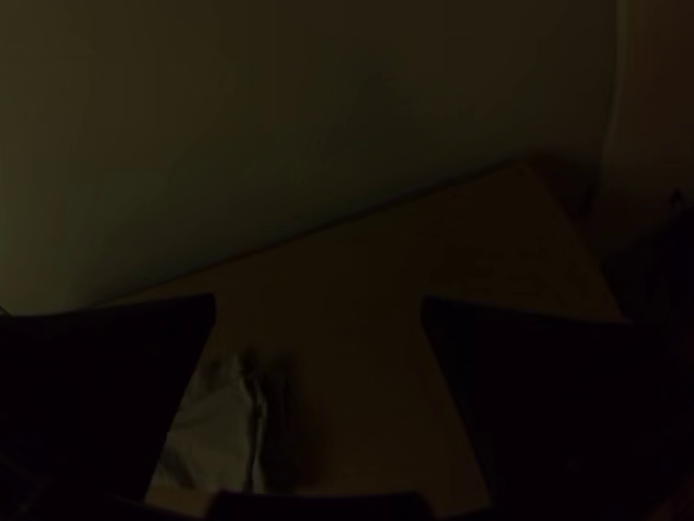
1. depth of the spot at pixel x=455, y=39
33.6 centimeters
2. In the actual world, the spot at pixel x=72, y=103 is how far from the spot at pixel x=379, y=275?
50.2 centimeters
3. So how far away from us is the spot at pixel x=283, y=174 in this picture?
47.1 centimeters
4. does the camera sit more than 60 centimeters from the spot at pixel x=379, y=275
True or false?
false
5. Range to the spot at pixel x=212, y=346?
48.3 centimeters
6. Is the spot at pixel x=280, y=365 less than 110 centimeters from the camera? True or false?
true
